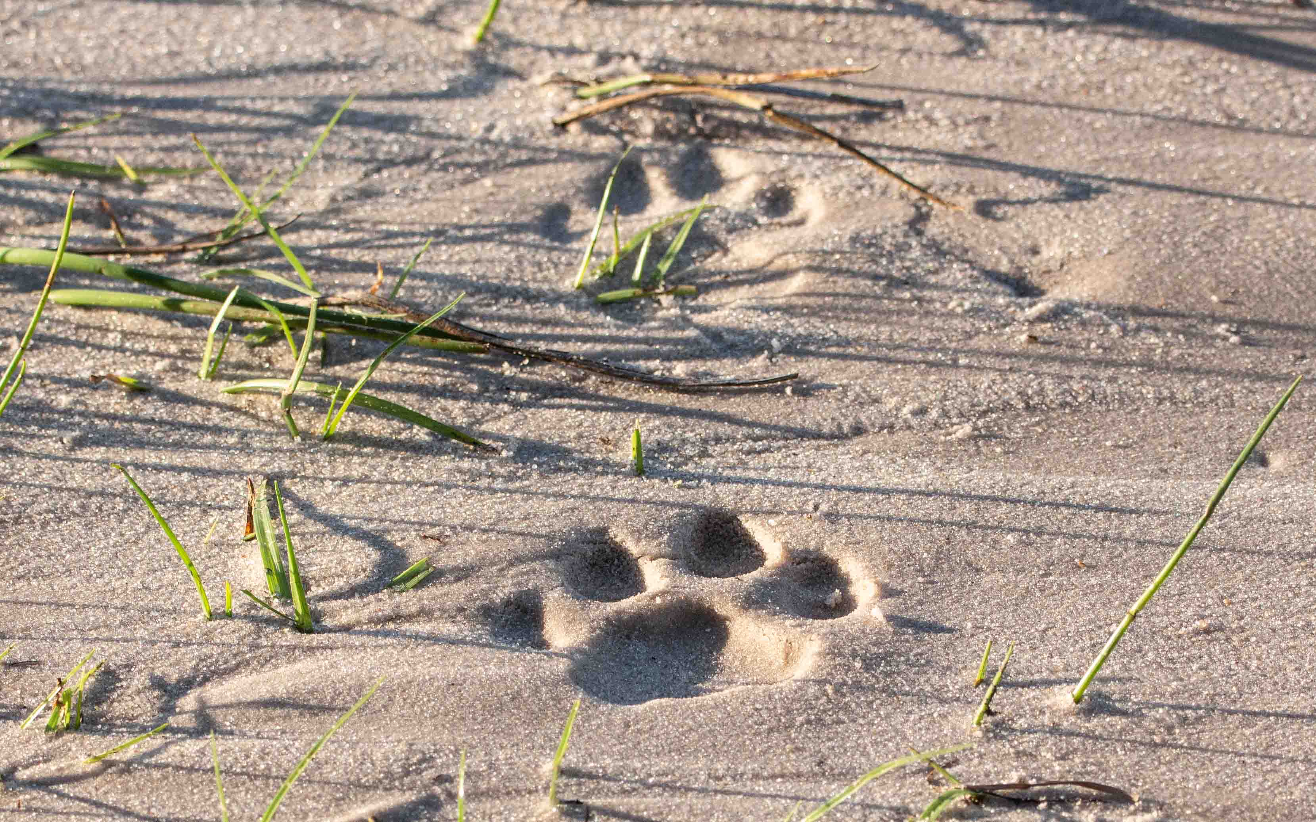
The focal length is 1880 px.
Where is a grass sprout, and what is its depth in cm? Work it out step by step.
Location: (1183, 546)
Endpoints: (1073, 698), (1302, 378)
Apparent size = √((1302 - 1073)² + (698 - 378)²) = 393 px
Real size ≈ 8.0 cm
Depth = focal length × real size / apparent size = 1880 × 8.0 / 393 = 38.3 cm
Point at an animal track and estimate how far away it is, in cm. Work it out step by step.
Location: (683, 606)
Endpoints: (490, 622), (877, 587)
Apparent size = √((877 - 490)² + (622 - 587)²) = 389 px
Real size ≈ 8.6 cm
Depth = focal length × real size / apparent size = 1880 × 8.6 / 389 = 41.6 cm
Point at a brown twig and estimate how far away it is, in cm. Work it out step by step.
Location: (545, 354)
Endpoints: (320, 302), (794, 378)
Apparent size = √((794 - 320)² + (378 - 302)²) = 480 px
Real size ≈ 12.1 cm
Depth = focal length × real size / apparent size = 1880 × 12.1 / 480 = 47.4 cm
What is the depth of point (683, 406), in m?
0.470
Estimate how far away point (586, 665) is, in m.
0.401
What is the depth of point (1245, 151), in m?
0.555
